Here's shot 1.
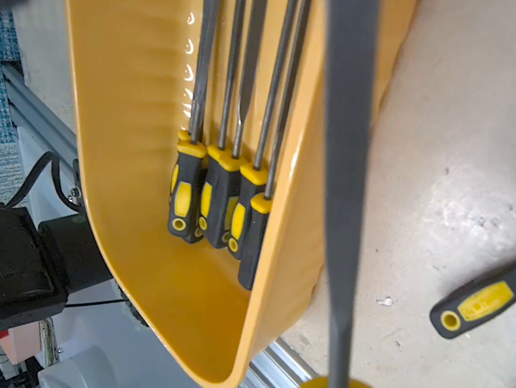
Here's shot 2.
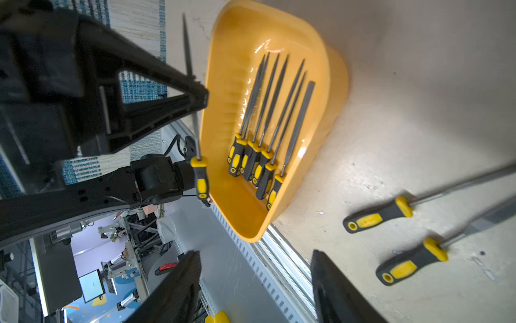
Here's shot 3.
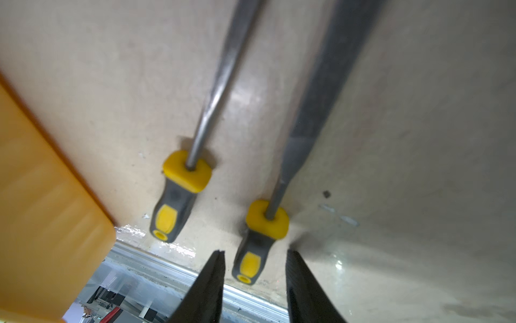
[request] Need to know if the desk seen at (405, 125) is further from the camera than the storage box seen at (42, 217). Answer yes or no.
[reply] no
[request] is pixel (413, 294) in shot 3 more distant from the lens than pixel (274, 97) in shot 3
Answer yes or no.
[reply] yes
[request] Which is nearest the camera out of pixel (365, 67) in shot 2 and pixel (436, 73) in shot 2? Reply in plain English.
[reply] From the camera's viewpoint, the closer of pixel (365, 67) in shot 2 and pixel (436, 73) in shot 2 is pixel (436, 73) in shot 2.
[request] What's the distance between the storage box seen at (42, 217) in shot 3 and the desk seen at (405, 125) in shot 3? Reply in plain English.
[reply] Going straight from the storage box seen at (42, 217) in shot 3 to the desk seen at (405, 125) in shot 3 covers 166 mm.
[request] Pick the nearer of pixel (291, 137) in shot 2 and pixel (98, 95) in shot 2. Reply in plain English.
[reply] Looking at pixel (291, 137) in shot 2 and pixel (98, 95) in shot 2, what sits nearer the lens is pixel (98, 95) in shot 2.
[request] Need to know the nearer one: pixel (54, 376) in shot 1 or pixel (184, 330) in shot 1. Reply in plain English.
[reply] For pixel (54, 376) in shot 1 versus pixel (184, 330) in shot 1, closer to the camera is pixel (184, 330) in shot 1.
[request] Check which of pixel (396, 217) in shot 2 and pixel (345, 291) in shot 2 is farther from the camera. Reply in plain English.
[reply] As for pixel (396, 217) in shot 2 and pixel (345, 291) in shot 2, the farther away is pixel (396, 217) in shot 2.
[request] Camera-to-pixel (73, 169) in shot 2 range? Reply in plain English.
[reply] Pixel (73, 169) in shot 2 appears at a camera distance of 531 mm.
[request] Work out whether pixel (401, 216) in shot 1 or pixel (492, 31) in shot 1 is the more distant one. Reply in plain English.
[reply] Seen from the camera, of pixel (401, 216) in shot 1 and pixel (492, 31) in shot 1 the further one is pixel (401, 216) in shot 1.
